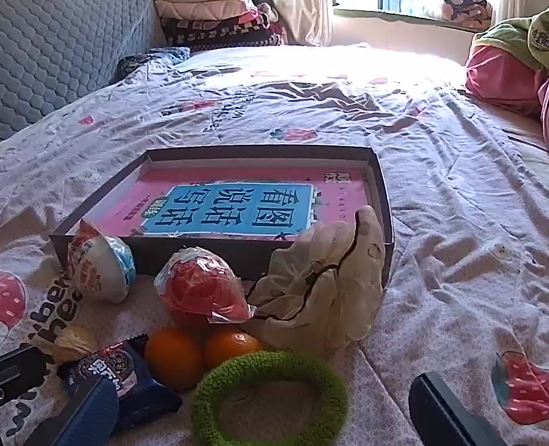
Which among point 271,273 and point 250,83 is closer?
point 271,273

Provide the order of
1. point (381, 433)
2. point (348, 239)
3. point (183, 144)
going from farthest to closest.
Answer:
1. point (183, 144)
2. point (348, 239)
3. point (381, 433)

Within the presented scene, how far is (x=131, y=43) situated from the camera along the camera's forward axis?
1.443 metres

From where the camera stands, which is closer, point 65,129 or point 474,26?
point 65,129

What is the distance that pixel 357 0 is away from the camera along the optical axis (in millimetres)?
2947

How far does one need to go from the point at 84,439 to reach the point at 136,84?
1.048 metres

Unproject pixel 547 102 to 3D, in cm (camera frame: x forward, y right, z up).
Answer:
(58.4, 54.5, 26.3)

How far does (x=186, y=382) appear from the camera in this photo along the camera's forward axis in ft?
0.667

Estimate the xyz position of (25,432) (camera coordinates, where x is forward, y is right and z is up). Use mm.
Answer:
(166, -154, -124)

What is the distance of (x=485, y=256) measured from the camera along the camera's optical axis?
11.76 inches

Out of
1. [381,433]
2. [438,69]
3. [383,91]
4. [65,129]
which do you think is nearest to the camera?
[381,433]

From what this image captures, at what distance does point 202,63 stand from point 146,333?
1.299 m

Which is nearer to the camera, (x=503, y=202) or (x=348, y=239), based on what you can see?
(x=348, y=239)

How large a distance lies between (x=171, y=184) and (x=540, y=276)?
1.390ft

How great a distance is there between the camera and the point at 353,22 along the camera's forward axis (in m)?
2.568

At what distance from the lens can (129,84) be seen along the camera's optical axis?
964 mm

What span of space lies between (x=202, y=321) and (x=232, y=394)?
1.83 inches

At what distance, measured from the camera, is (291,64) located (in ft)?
3.588

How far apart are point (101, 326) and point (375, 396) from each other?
0.646ft

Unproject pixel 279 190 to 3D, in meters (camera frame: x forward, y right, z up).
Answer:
(0.417, 0.006, 0.036)

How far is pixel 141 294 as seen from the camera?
274mm

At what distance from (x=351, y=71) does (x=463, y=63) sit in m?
2.230

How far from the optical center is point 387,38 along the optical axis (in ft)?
8.485
